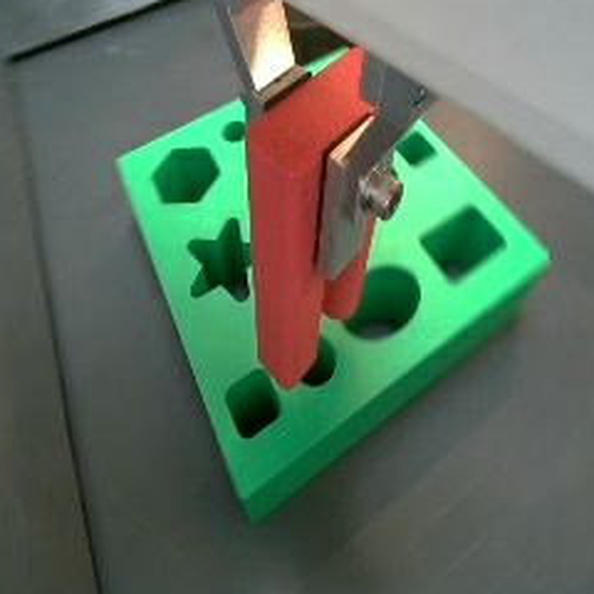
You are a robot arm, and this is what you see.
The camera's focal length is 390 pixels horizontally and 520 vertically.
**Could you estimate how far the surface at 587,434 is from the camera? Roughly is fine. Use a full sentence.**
The surface at 587,434 has a depth from the camera of 0.26 m.

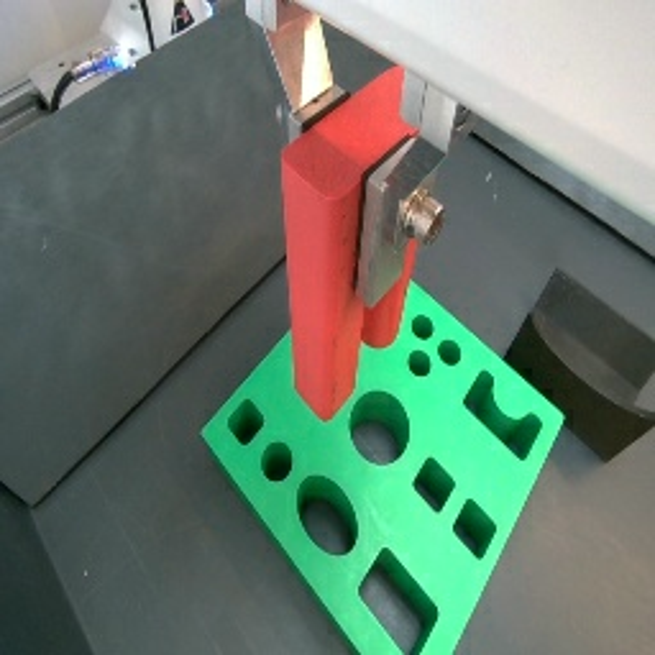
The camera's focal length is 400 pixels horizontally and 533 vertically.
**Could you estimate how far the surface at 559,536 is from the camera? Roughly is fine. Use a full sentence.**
The surface at 559,536 has a depth from the camera of 0.36 m.

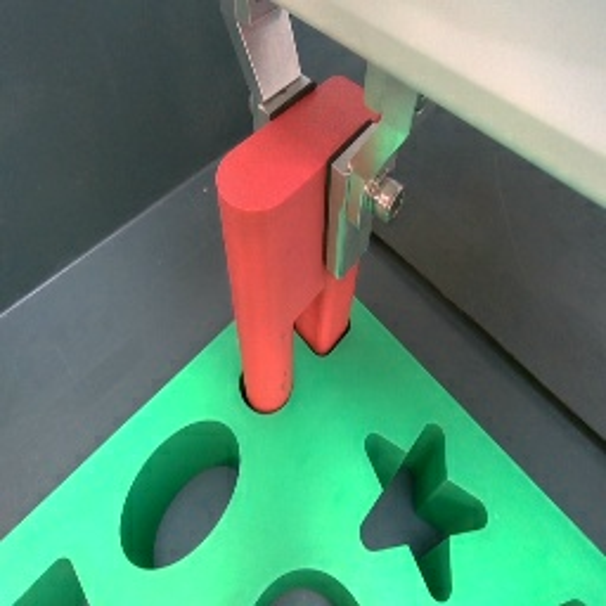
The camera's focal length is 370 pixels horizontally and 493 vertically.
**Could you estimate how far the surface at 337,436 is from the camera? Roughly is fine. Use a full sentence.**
The surface at 337,436 has a depth from the camera of 0.17 m.

